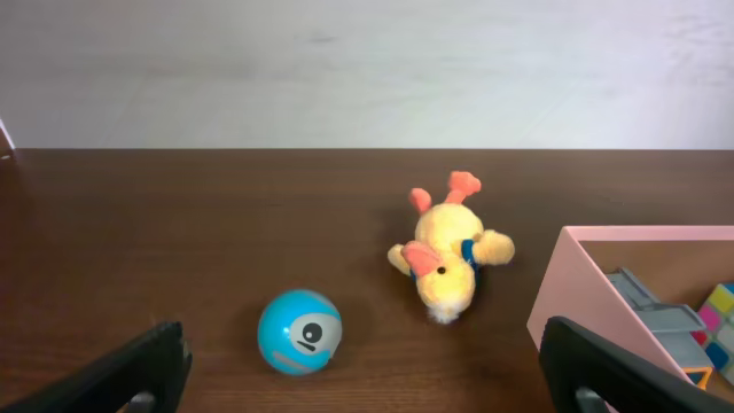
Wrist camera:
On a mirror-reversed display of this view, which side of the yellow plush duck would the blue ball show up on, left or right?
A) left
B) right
B)
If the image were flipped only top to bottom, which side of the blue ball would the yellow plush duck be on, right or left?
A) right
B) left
A)
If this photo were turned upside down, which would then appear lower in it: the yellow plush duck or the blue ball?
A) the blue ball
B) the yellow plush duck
B)
